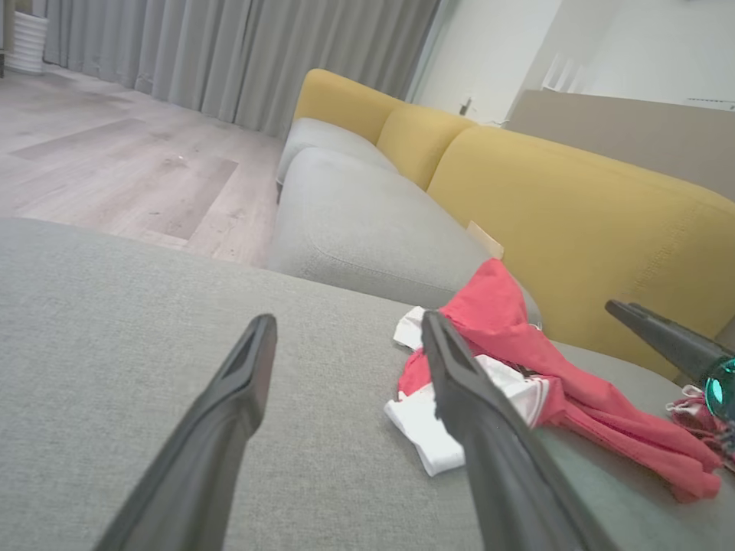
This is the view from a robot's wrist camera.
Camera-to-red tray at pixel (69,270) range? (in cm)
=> no red tray in this image
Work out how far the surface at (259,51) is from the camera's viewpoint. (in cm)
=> 323.1cm
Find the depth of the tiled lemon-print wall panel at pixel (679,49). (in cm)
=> can't see any tiled lemon-print wall panel
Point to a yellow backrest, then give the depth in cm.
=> (585,230), 84.4cm
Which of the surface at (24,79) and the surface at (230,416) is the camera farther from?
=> the surface at (24,79)
